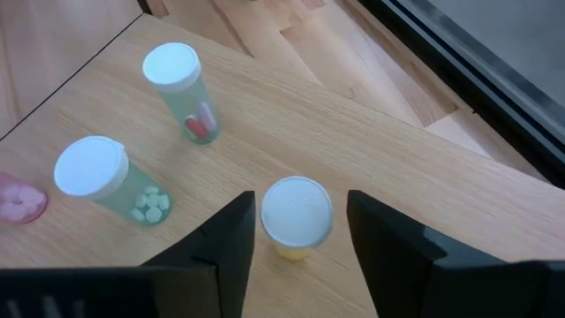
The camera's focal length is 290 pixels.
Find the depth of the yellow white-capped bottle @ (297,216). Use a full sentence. The distance between the camera and the yellow white-capped bottle @ (297,216) comes out to 0.100 m.
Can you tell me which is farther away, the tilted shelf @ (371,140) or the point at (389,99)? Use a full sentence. Between the point at (389,99) and the tilted shelf @ (371,140), the one that lies farther from the camera is the point at (389,99).
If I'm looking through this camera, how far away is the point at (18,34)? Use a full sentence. The distance between the lens and the point at (18,34) is 0.299 m.
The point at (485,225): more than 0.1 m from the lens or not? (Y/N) Y
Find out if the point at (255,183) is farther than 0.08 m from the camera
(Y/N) Y
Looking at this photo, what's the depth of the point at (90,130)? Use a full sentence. The estimated depth of the point at (90,130) from the camera is 0.191 m.
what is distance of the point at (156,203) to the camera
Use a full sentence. The distance between the camera and the point at (156,203) comes out to 0.161 m.
